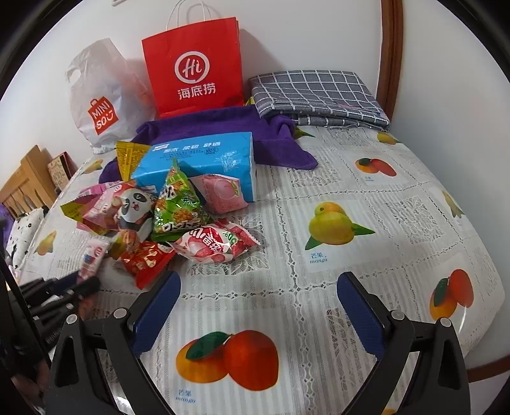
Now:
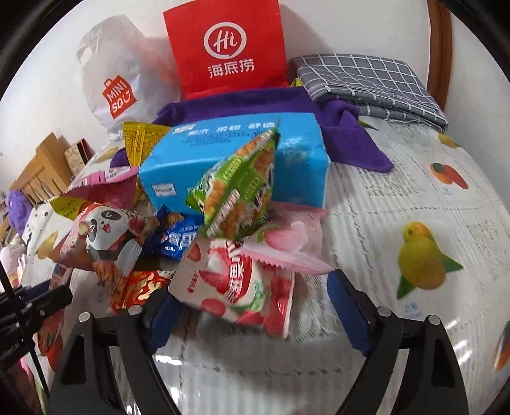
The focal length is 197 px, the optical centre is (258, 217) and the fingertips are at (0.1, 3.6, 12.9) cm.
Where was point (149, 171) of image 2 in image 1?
[138, 177]
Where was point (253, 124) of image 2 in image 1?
[206, 144]
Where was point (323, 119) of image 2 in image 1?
[268, 132]
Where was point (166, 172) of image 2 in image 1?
[151, 177]
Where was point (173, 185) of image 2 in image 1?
[155, 186]
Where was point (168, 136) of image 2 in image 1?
[149, 153]
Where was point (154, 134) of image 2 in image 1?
[139, 151]
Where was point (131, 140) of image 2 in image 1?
[122, 155]
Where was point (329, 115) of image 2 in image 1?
[273, 128]
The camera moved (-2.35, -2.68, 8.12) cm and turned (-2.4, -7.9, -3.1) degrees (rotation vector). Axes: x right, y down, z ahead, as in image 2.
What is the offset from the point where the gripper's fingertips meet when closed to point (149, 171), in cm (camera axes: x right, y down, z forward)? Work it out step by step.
Match in image 1: (138, 177)
Lens distortion: too large to triangulate
Depth: about 14.2 cm
Right of the camera: about -9.1 cm
Down from the camera: about -3.7 cm
From the fingertips = (right, down, depth) - fingertips = (-9.1, -3.7, 14.2) - (0.1, 3.6, 12.9) = (-9.2, -7.3, 1.3) cm
Is that point where the fingertips would close? no
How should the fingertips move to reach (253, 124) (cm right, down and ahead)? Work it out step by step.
Match in image 1: (206, 144)
Lens distortion: too large to triangulate
Depth: about 15.1 cm
Right of the camera: about -0.4 cm
Down from the camera: about -7.6 cm
From the fingertips = (right, down, depth) - fingertips = (-0.4, -7.6, 15.1) - (0.1, 3.6, 12.9) = (-0.5, -11.2, 2.2) cm
Is that point where the fingertips would close? no
